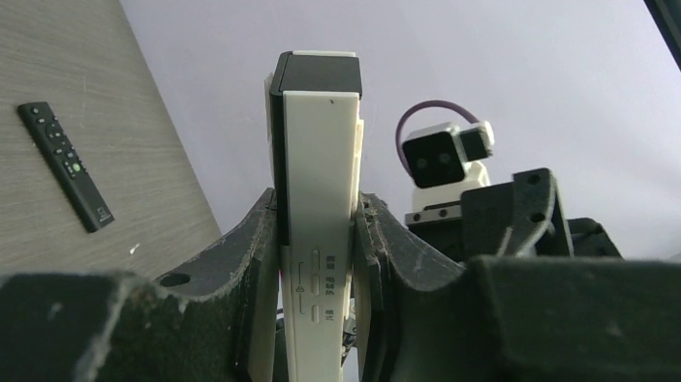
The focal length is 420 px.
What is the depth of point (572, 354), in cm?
3.0
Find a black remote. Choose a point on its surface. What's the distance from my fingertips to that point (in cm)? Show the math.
Where the fingertips would meet: pixel (322, 202), depth ≈ 14.9 cm
Black remote: pixel (36, 113), depth ≈ 43.2 cm
Forward = object depth − fingertip depth = 43.2 − 14.9 = 28.3 cm
Right of the fingertips ≈ -30.4 cm
Down from the fingertips ≈ -5.8 cm
Total distance = √(forward² + right² + down²) = √(28.3² + (-30.4)² + (-5.8)²) = 41.9 cm
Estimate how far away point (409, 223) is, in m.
0.302
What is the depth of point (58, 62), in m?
0.534
